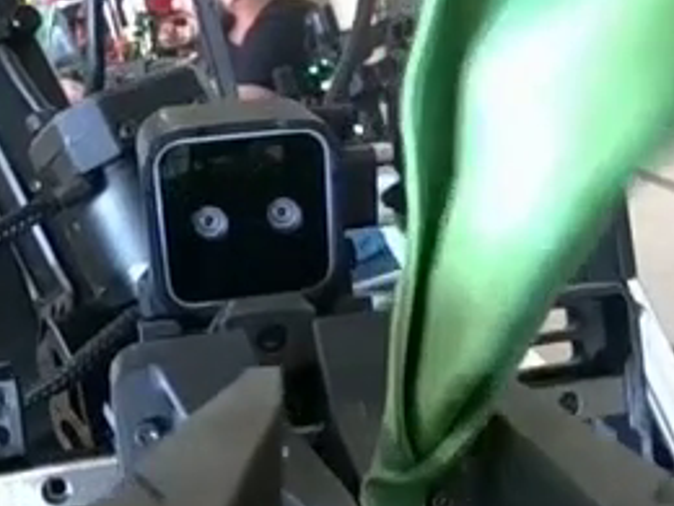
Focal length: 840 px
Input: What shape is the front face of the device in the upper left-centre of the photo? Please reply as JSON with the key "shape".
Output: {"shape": "rounded square"}
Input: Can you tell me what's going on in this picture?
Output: It is a close-up of dark robotic hardware with a glossy green, folded strip stretching up from the gripper area, in front of a cluttered, blurry background.
Input: How far off is point [208, 445] from whoever took this picture (mm)? Leave out the unit.
Output: 79
Input: Need depth of point [273, 133] from the camera. Answer in mm. Leave out the unit.
Output: 198
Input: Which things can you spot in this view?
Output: A shiny green strip of material, a black camera-like module with two round lenses, dark gripper parts, cables, and a blurry person in the background.
Input: Am I right that the point at [509, 182] is closer to the camera than point [296, 188], or not?
Output: Yes.
